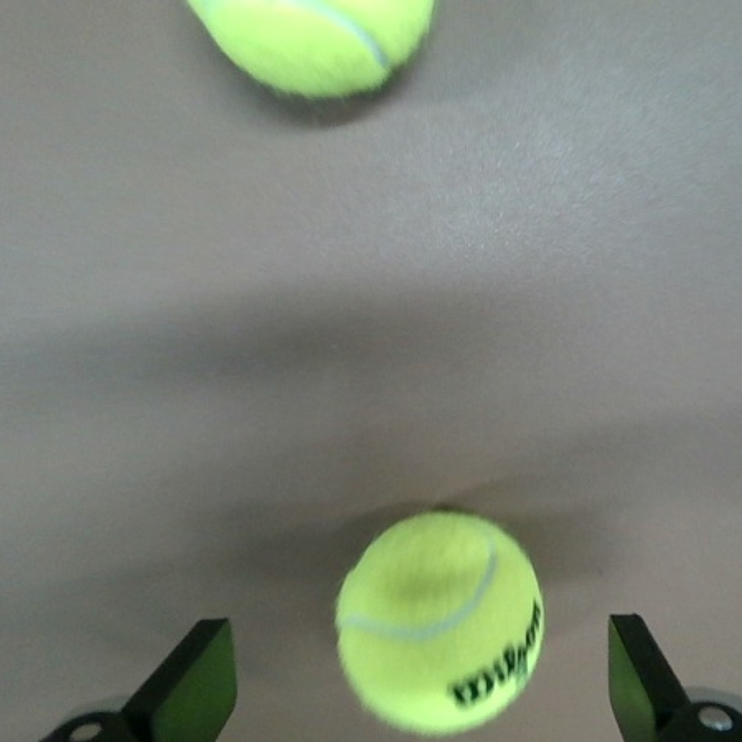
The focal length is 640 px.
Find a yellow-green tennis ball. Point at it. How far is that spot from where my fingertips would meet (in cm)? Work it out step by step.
Where the fingertips would meet: at (422, 630), depth ≈ 16.4 cm
Yellow-green tennis ball: at (439, 610), depth ≈ 19.2 cm
Forward = object depth - fingertip depth = 19.2 - 16.4 = 2.8 cm
Right of the fingertips ≈ 0.3 cm
Down from the fingertips ≈ 0.4 cm
Total distance = sqrt(forward^2 + right^2 + down^2) = sqrt(2.8^2 + 0.3^2 + 0.4^2) = 2.8 cm
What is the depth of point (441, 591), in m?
0.196
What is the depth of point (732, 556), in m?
0.251
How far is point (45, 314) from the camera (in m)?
0.224
